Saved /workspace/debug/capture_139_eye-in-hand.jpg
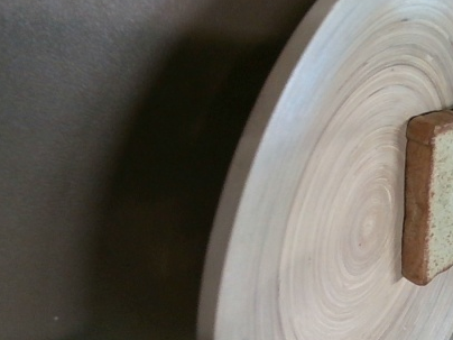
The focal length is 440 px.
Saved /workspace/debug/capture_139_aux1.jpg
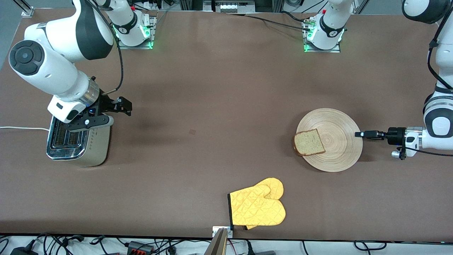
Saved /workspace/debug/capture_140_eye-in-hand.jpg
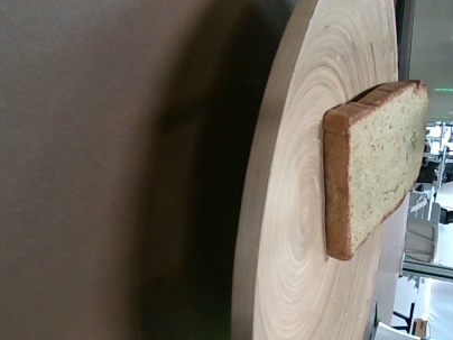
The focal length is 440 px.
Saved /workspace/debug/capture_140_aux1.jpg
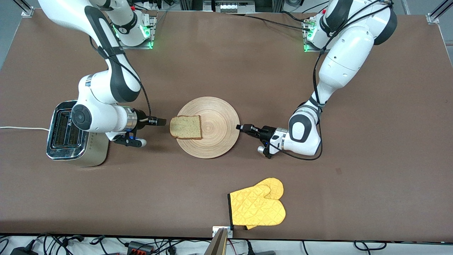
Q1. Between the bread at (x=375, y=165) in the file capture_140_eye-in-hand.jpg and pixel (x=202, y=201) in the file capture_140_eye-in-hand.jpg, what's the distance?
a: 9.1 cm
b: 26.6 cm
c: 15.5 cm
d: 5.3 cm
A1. c

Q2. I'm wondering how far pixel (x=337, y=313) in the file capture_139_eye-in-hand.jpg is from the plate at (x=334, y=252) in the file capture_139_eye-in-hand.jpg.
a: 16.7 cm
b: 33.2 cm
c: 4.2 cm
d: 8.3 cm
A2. c

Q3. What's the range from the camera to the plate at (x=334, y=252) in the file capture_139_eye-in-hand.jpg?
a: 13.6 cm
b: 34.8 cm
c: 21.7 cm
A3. c

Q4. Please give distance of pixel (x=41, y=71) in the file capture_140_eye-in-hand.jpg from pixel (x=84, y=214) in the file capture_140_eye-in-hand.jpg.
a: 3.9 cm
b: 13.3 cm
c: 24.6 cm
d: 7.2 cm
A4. a

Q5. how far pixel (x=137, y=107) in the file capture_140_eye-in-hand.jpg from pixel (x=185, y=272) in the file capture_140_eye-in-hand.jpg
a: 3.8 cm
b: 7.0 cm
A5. b

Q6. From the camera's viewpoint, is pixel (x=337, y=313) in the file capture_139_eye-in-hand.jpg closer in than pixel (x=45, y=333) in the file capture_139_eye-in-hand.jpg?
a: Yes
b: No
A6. b

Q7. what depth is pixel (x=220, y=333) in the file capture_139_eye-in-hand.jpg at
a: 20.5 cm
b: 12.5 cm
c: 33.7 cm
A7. b

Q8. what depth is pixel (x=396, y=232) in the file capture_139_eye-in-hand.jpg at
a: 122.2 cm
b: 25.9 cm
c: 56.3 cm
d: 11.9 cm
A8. b

